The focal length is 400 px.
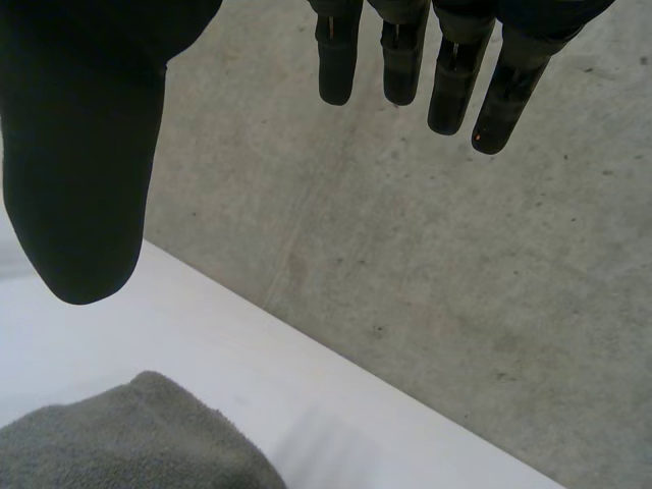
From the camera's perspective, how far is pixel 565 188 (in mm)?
579

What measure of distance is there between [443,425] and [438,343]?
125 mm

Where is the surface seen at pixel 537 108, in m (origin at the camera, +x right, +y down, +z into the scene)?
(0.315, -0.195, 0.584)

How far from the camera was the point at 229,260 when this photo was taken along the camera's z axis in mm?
774

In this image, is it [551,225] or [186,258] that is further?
[186,258]

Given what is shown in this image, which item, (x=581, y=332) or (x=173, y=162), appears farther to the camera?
(x=173, y=162)

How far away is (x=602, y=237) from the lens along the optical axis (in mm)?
567

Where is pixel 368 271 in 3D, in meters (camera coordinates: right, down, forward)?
(0.078, 0.052, 0.685)

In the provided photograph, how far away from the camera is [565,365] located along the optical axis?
0.594 meters

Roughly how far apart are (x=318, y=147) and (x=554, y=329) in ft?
1.551

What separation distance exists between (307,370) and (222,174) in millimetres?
395

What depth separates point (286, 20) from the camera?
70.2cm

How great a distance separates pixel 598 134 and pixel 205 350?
0.634 metres

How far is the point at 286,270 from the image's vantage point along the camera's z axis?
2.413ft

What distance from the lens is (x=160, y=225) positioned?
0.823 metres

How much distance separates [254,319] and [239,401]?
8.56 inches

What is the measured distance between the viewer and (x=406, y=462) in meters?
0.528

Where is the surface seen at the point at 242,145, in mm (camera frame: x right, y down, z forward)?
(-148, -179, 747)

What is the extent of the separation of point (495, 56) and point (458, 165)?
0.167 metres

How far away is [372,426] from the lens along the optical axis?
56.7 cm
